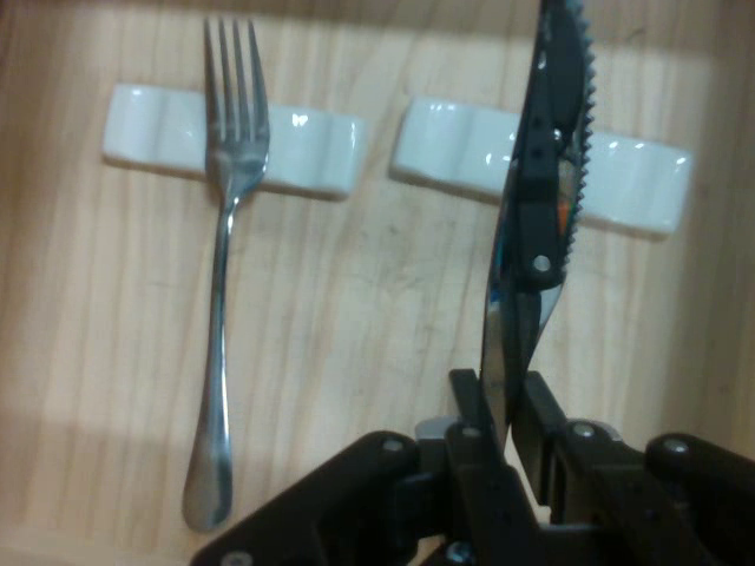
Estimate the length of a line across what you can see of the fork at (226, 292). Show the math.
Physical span ≈ 21.5 cm
Edges: (216, 528), (239, 27)
Span in the image = √((239 − 216)² + (528 − 27)²) = 502 px
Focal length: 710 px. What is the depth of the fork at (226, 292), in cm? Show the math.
Distance = focal length × physical span ÷ span in the image = 710 × 21.5 ÷ 502 = 30.4 cm
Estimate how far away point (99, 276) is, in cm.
31.8
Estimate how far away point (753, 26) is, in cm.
28.2
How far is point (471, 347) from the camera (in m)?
0.290
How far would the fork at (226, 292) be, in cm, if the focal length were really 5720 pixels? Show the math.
Distance = focal length × physical span ÷ span in the image = 5720 × 21.5 ÷ 502 = 245.0 cm
